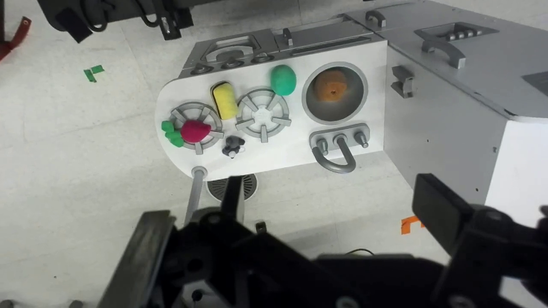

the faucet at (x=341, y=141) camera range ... 84.0cm
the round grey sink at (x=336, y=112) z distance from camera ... 82.0cm
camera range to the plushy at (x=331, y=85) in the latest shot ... 76.8cm
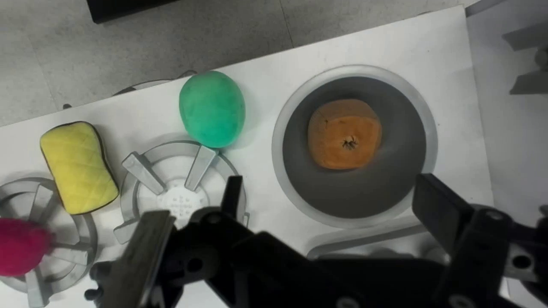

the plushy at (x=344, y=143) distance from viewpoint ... 31.2cm
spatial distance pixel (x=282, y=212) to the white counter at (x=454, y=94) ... 20.8cm
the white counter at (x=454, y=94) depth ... 30.8cm
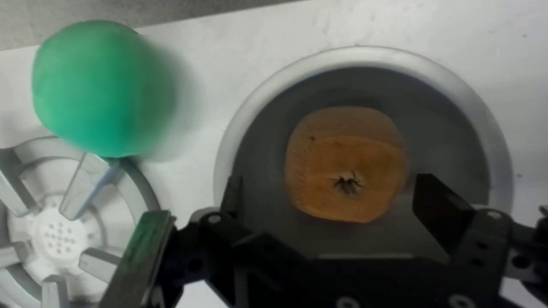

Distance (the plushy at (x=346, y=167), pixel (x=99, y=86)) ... 12.6cm
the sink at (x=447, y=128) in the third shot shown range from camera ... 16.9cm
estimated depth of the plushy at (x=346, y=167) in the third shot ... 17.0cm
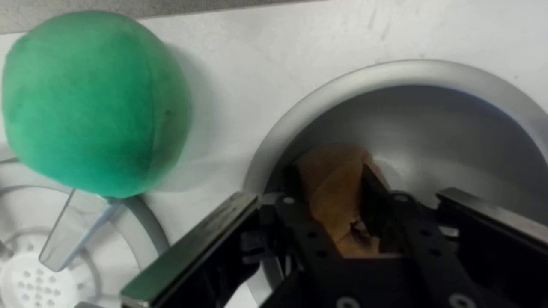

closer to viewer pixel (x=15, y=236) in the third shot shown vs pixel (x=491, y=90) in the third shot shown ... pixel (x=491, y=90) in the third shot shown
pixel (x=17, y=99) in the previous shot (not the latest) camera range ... 20.8cm
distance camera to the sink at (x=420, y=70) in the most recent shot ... 13.8cm
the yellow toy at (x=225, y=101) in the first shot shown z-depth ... 71.3cm
